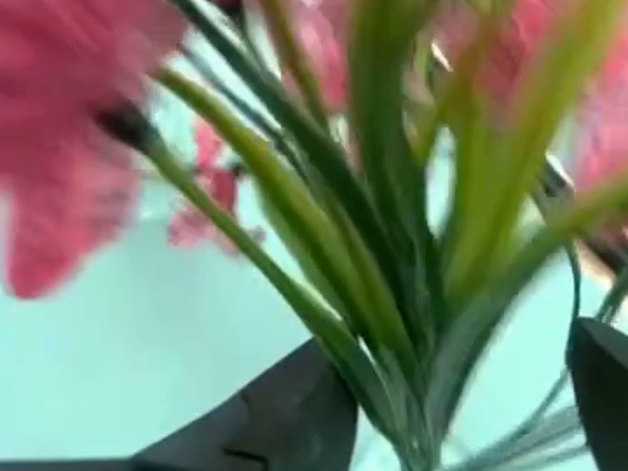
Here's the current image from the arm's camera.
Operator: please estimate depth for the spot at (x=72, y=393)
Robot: 14.0 inches.
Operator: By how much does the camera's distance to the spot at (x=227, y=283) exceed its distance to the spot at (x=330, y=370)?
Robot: 12.3 inches.
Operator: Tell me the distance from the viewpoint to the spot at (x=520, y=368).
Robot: 14.6 inches.
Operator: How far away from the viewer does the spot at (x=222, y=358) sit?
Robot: 14.6 inches.
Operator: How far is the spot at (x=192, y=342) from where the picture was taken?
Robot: 14.8 inches.
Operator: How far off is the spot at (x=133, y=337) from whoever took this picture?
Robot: 14.8 inches.
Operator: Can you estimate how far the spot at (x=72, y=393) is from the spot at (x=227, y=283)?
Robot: 4.4 inches.
